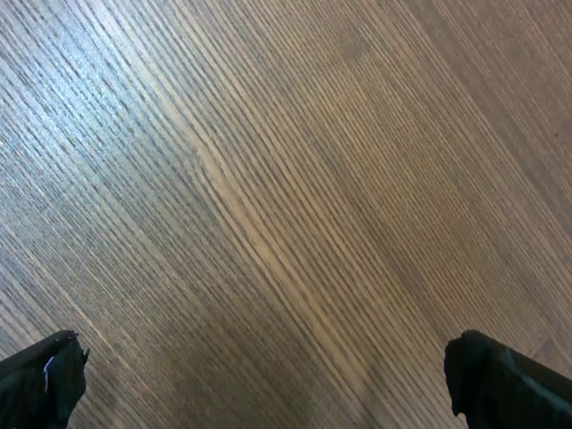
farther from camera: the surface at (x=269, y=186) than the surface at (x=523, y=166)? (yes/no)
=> no
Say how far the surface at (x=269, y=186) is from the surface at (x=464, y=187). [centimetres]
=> 9.7 cm
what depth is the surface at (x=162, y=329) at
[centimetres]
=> 13.4 cm
